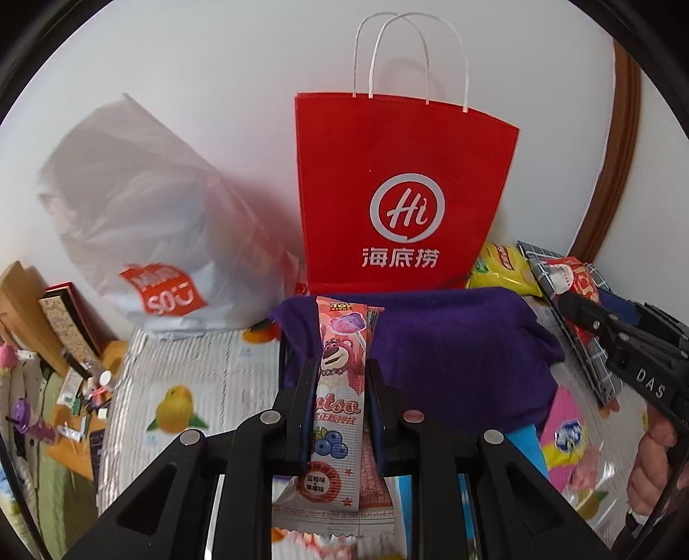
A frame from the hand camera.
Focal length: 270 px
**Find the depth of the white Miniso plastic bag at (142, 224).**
17.0 cm

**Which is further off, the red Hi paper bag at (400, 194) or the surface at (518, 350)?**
the surface at (518, 350)

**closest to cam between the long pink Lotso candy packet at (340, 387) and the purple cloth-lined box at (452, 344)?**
the long pink Lotso candy packet

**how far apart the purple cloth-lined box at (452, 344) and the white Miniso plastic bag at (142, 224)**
36.9 cm

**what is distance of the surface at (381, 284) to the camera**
33.6 cm

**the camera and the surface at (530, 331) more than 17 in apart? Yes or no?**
no

